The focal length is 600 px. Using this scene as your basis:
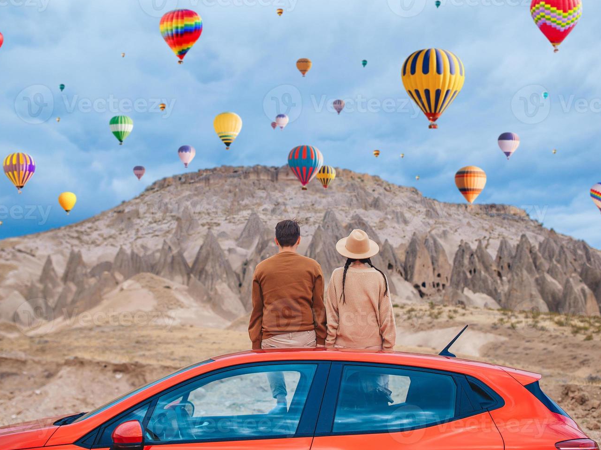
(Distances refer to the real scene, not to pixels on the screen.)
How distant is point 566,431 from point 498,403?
0.42m

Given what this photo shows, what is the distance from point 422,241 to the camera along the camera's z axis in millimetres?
65881

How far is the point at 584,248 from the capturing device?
7633cm

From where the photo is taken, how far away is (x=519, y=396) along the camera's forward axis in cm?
372

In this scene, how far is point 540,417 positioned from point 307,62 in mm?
58543

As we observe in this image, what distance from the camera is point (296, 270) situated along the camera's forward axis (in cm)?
547

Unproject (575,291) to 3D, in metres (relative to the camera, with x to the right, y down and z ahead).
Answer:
(19.86, 4.80, 42.78)

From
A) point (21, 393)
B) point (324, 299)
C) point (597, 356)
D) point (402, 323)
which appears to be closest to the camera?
point (324, 299)

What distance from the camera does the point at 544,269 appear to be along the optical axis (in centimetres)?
5410

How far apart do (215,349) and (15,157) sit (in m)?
34.6

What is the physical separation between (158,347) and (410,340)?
11.9 m

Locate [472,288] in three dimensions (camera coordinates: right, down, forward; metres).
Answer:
(14.66, 5.41, 50.53)

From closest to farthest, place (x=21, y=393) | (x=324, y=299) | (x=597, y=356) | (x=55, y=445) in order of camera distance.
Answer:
(x=55, y=445) < (x=324, y=299) < (x=21, y=393) < (x=597, y=356)

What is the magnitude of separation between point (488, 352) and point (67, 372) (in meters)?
16.5

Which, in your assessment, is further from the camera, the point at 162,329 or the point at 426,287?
the point at 426,287

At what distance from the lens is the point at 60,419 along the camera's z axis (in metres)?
4.26

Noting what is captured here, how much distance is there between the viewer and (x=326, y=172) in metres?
69.7

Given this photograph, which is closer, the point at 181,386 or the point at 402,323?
the point at 181,386

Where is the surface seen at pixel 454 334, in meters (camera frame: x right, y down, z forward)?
(7.30, 5.17, 28.14)

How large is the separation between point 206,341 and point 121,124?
33335 mm

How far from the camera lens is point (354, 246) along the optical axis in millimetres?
5525

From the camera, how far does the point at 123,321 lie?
39185mm

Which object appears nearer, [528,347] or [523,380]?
[523,380]
